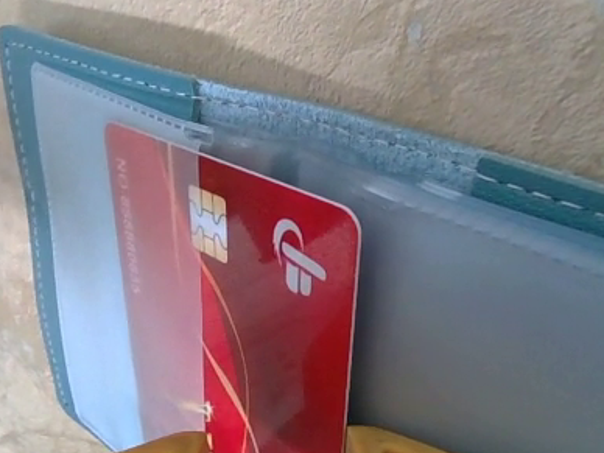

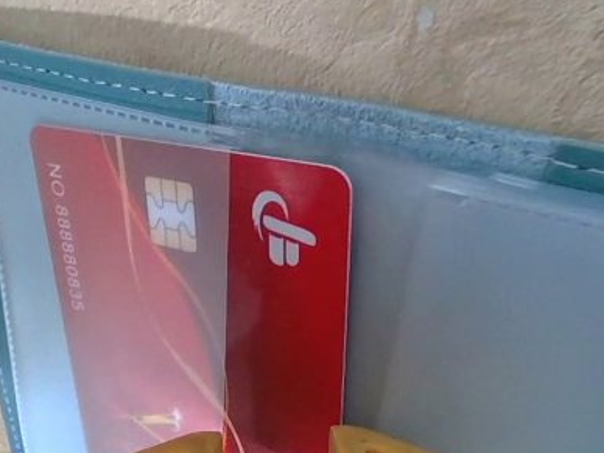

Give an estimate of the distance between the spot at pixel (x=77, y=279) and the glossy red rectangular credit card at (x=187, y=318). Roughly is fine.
Around 24 millimetres, point to point.
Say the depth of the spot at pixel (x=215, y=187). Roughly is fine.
It's roughly 89 millimetres from the lens.
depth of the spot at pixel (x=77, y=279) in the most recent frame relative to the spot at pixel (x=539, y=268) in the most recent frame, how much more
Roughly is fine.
It's 31 millimetres farther away.
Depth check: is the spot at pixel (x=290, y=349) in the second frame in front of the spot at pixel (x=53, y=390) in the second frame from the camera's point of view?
yes
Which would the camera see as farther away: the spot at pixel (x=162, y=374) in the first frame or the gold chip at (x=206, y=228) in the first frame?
I think the spot at pixel (x=162, y=374) in the first frame.
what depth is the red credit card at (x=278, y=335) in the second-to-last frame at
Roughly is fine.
I'd estimate 92 millimetres.
